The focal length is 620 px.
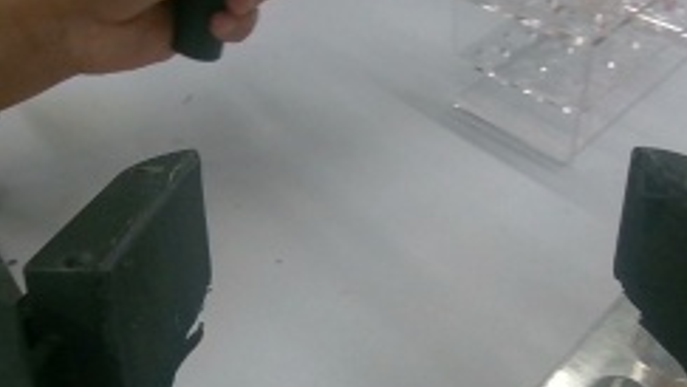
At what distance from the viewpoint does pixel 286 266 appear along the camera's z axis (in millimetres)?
281

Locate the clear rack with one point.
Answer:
(606, 26)

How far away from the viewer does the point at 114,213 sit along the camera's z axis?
0.264 ft

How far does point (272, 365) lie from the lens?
24.6 centimetres

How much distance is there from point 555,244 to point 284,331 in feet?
0.41

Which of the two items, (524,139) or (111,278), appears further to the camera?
(524,139)

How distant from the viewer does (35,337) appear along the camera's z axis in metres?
0.07

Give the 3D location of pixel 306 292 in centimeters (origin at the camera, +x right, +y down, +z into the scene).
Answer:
(-1.6, 4.3, 27.0)

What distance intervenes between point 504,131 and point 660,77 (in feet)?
0.33

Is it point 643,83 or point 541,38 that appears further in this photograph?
point 643,83

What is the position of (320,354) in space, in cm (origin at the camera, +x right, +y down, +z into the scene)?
(-0.9, 6.5, 24.7)

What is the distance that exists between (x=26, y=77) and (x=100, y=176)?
0.304 ft

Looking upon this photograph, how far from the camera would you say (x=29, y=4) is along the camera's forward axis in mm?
235

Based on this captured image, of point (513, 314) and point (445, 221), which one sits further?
point (445, 221)

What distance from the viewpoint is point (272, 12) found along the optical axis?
17.79 inches

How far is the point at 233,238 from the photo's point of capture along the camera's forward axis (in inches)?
11.70

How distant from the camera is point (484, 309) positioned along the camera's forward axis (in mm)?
253

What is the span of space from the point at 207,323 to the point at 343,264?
64 millimetres
